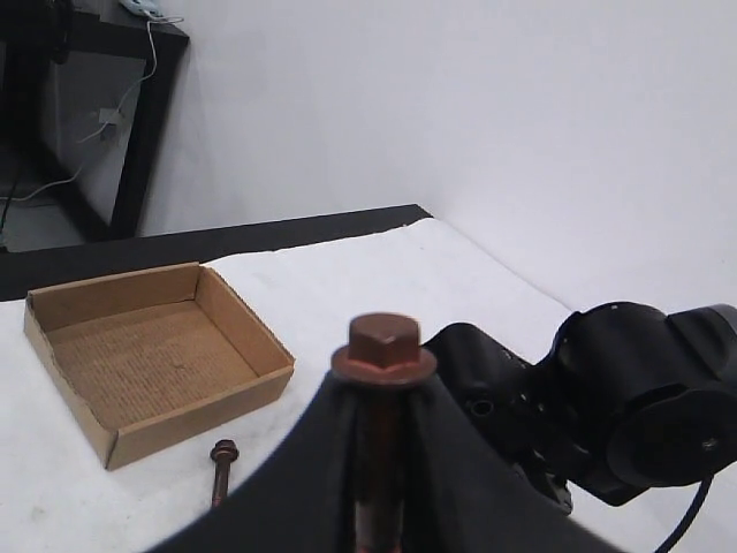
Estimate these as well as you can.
Q: So how far away from us is pixel 136,358 in this picture, in cm? No need to be exact.
A: That's 47 cm.
Q: Work out which of the cardboard box located at 166,351 and pixel 370,287 is closer to the camera.
A: Going with the cardboard box located at 166,351.
Q: How far off is pixel 560,272 from whoever took this picture, in cm? No need to be exact.
A: About 84 cm.
